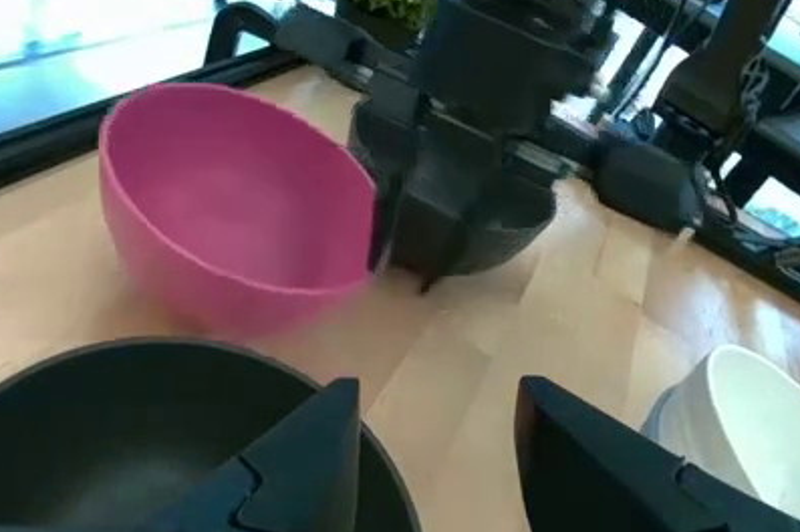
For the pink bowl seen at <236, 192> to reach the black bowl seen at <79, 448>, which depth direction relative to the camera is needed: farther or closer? closer
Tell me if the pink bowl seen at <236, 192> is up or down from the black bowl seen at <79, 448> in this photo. up
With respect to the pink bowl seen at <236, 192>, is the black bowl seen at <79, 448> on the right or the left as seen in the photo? left
